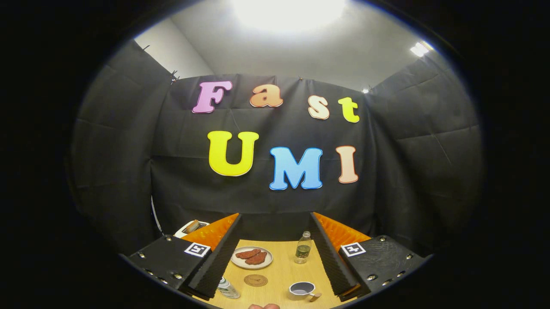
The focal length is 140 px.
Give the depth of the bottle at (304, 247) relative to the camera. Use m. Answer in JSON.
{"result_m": 0.434}
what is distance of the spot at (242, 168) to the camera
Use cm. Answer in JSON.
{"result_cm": 79.6}
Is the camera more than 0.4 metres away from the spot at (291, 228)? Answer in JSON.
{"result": true}
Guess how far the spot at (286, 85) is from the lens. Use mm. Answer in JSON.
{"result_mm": 999}
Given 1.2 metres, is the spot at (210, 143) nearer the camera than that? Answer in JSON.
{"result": true}
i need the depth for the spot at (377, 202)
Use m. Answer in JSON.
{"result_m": 0.814}
